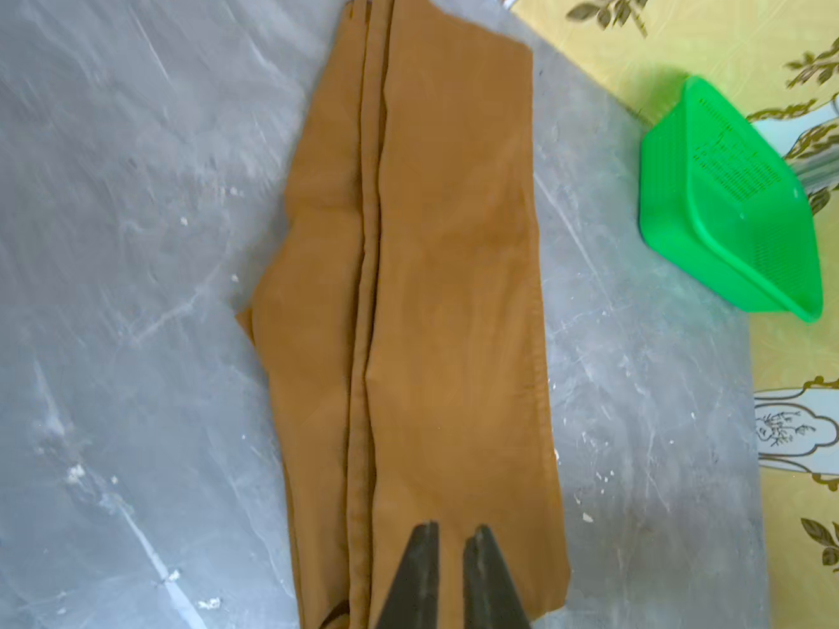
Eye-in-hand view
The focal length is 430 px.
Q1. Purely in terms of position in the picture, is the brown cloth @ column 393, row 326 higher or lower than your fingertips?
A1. Higher

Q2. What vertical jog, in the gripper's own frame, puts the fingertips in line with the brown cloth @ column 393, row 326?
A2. Down 7.7 centimeters

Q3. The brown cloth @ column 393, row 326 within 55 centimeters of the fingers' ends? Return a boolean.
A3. True

